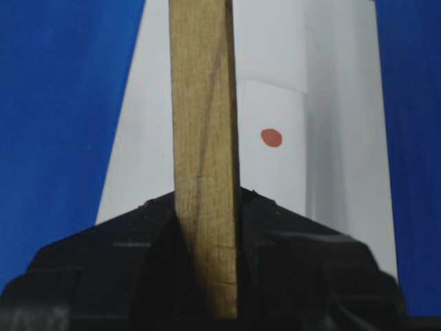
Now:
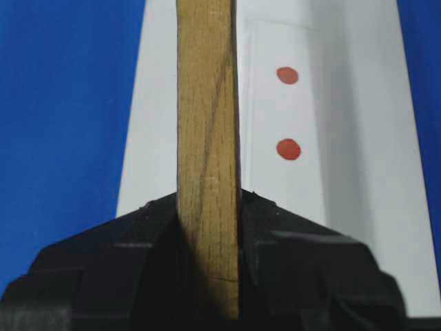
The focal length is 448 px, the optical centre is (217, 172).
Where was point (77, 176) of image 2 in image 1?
[47, 228]
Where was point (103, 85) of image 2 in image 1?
[81, 130]
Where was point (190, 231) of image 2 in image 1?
moved
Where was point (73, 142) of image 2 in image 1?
[45, 190]
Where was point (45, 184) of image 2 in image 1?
[11, 235]
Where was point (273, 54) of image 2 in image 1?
[258, 113]
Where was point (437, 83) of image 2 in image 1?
[412, 151]
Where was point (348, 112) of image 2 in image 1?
[326, 176]
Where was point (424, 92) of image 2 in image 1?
[399, 160]
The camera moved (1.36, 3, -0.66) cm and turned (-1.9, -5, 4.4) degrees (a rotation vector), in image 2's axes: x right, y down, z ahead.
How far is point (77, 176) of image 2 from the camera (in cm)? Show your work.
Match in image 1: (47, 228)
Lens distortion: small
With the camera's turn undone = (47, 228) rotated by (1.9, 5, -4.4) degrees = (95, 223)
Disparity in y = 223 - 176 = 47 px
Pixels from centre = 223 - 172 = 51 px
Depth = (focal length * move down - pixels from centre * move ahead) / disparity = (448 * 3 - 51 * (-0.66)) / 47 = (1344 - (-33.66)) / 47 = 1377.66 / 47 = 29.3 cm
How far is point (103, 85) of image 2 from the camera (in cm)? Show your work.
Match in image 1: (81, 130)
Lens distortion: small
With the camera's turn undone = (81, 130) rotated by (1.9, 5, -4.4) degrees = (119, 125)
Disparity in y = 125 - 85 = 40 px
Pixels from centre = 125 - 172 = -47 px
Depth = (focal length * move down - pixels from centre * move ahead) / disparity = (448 * 3 - (-47) * (-0.66)) / 40 = (1344 - 31.02) / 40 = 1312.98 / 40 = 32.8 cm
